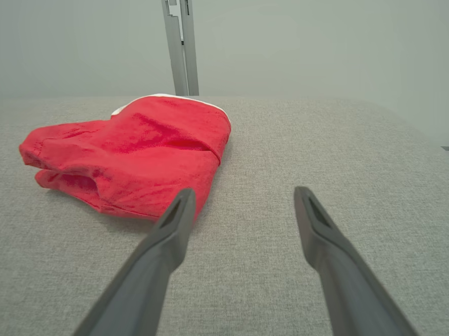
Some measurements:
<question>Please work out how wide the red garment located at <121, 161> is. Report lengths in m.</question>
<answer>0.173</answer>
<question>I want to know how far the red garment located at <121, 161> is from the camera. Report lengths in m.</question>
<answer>0.208</answer>
